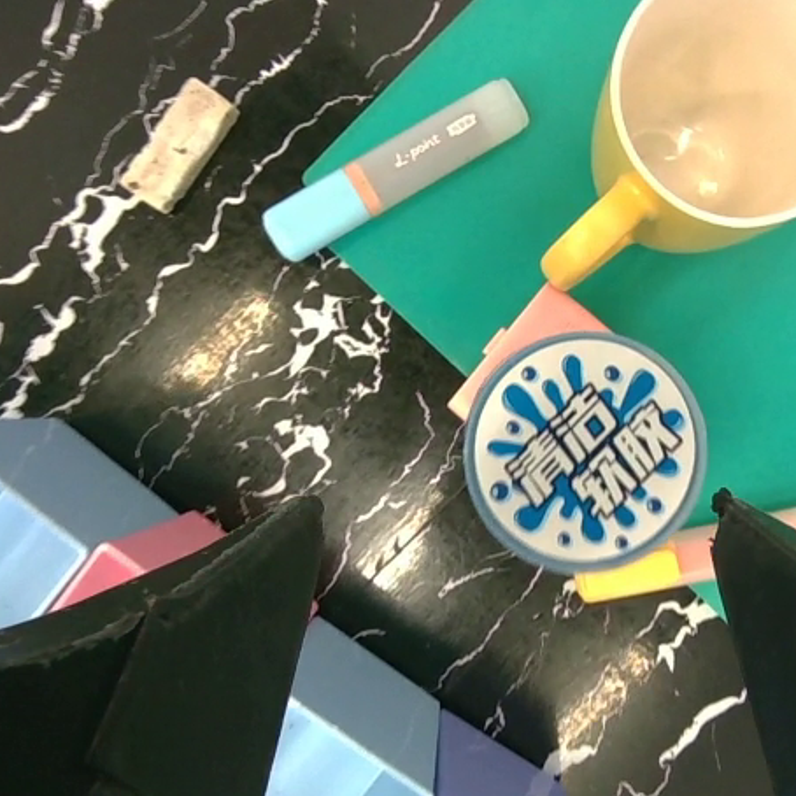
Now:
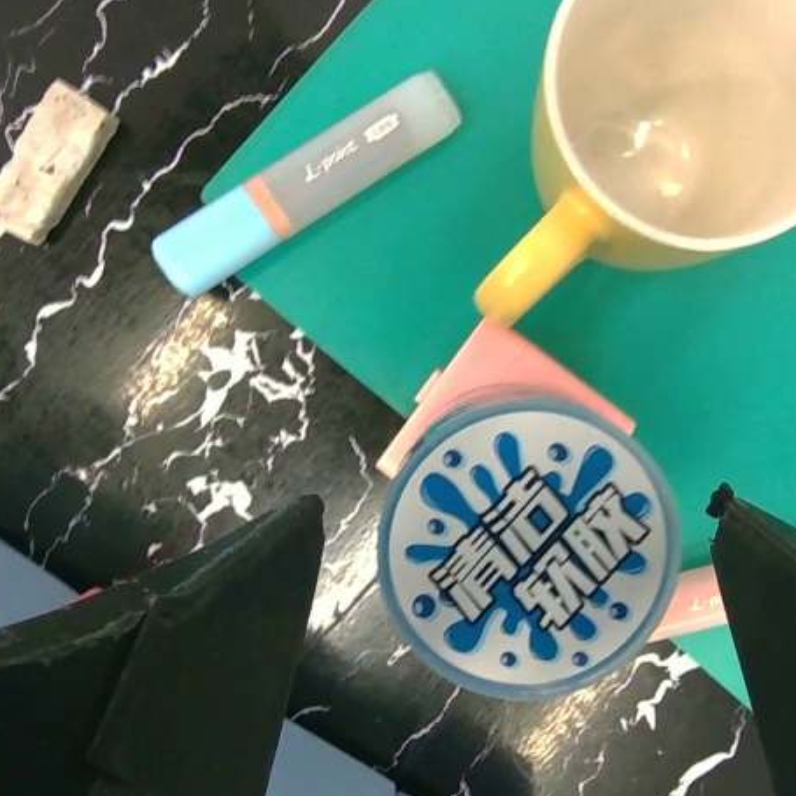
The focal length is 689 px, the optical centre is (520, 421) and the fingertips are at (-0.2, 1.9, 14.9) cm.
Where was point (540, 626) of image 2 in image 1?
[591, 514]
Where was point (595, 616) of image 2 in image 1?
[635, 508]
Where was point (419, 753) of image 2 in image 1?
[461, 678]
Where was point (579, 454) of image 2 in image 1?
[628, 375]
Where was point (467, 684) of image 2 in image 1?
[529, 559]
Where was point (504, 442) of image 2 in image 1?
[569, 362]
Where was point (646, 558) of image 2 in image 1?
[678, 463]
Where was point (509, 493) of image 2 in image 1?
[571, 404]
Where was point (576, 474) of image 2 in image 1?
[625, 392]
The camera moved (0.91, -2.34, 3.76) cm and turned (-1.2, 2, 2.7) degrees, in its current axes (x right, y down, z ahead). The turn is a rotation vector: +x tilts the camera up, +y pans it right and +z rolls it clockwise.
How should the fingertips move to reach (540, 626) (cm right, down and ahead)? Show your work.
Match in image 1: (591, 514)
Lens distortion: small
Without the rotation = (591, 514) rotated by (1.2, -2, -2.7) degrees = (571, 496)
Disparity in y = 496 − 626 = -130 px
Pixels from centre = 496 − 421 = 75 px
Depth = (focal length × move down − pixels from centre × move ahead) / disparity = (689 × (-2.34) − 75 × 3.76) / (-130) = (-1612.26 − 282) / (-130) = -1894.26 / (-130) = 14.6 cm
Right of the camera = (x − centre x) × depth / focal length = (540 − 520) × 14.6 / 689 = 0.4 cm
Down from the camera = (y − centre y) × depth / focal length = (626 − 421) × 14.6 / 689 = 4.3 cm
From the fingertips = (right, down, depth) − fingertips = (0.4, 4.3, 14.6) − (-0.2, 1.9, 14.9) = (0.6, 2.4, -0.3) cm
Would closing now pinch that exact spot? maybe
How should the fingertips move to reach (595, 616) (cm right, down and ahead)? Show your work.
Match in image 1: (635, 508)
Lens distortion: small
Without the rotation = (635, 508) rotated by (1.2, -2, -2.7) degrees = (614, 488)
Disparity in y = 488 − 616 = -128 px
Pixels from centre = 488 − 421 = 67 px
Depth = (focal length × move down − pixels from centre × move ahead) / disparity = (689 × (-2.34) − 67 × 3.76) / (-128) = (-1612.26 − 251.92) / (-128) = -1864.18 / (-128) = 14.6 cm
Right of the camera = (x − centre x) × depth / focal length = (595 − 520) × 14.6 / 689 = 1.6 cm
Down from the camera = (y − centre y) × depth / focal length = (616 − 421) × 14.6 / 689 = 4.1 cm
From the fingertips = (right, down, depth) − fingertips = (1.6, 4.1, 14.6) − (-0.2, 1.9, 14.9) = (1.8, 2.2, -0.3) cm
Would closing now pinch that exact spot? maybe
